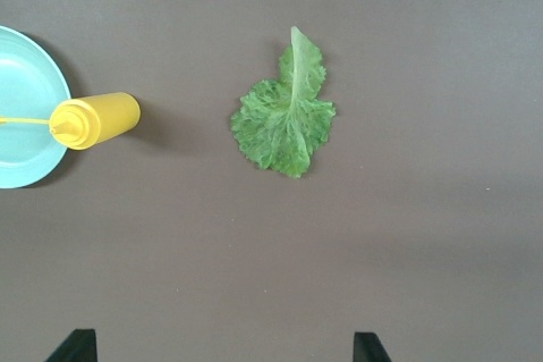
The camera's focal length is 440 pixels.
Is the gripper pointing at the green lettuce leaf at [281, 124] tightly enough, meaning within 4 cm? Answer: no
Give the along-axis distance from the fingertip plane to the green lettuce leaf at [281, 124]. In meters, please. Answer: 0.378 m
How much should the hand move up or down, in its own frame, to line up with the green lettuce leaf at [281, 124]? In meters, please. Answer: up by 0.088 m
